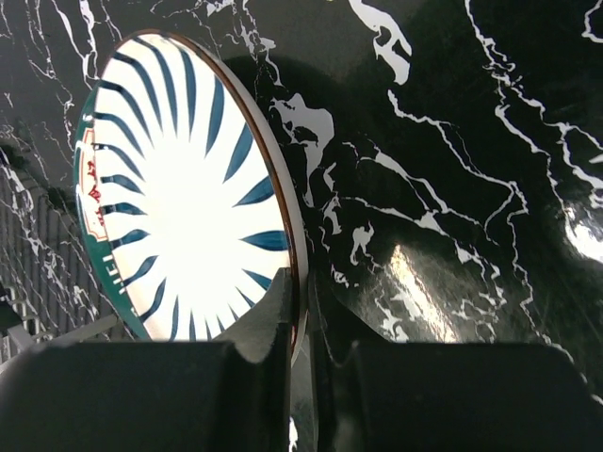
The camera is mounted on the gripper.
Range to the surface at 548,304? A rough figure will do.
I'd say 15 cm.
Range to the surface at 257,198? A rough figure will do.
I'd say 17 cm.
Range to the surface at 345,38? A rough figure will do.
I'd say 16 cm.
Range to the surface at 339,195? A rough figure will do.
I'd say 18 cm.
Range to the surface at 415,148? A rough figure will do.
I'd say 16 cm.
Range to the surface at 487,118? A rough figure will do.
I'd say 14 cm.
